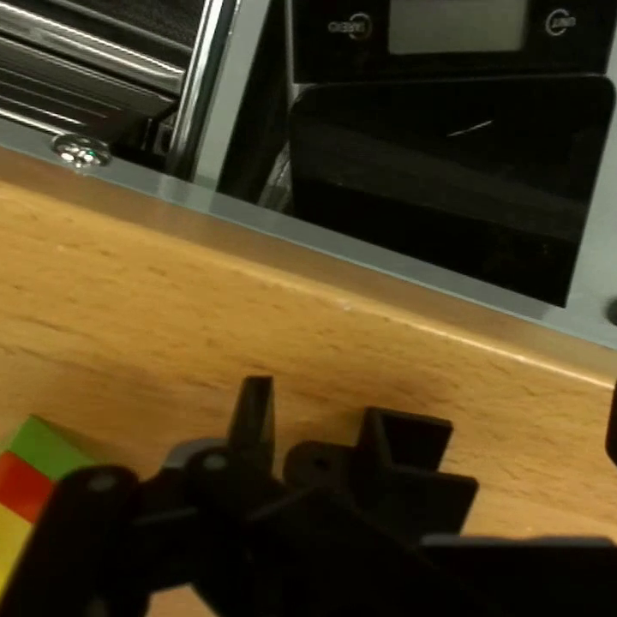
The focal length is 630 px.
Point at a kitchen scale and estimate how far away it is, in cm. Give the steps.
Pixel: (450, 116)
Opposite edges: (289, 152), (602, 152)
Apparent size = 602 − 289 = 313 px
Actual size ≈ 15.0 cm
Depth = focal length × actual size / apparent size = 630 × 15.0 / 313 = 30.2 cm
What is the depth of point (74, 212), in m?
0.187
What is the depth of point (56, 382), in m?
0.208
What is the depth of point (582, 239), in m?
0.359
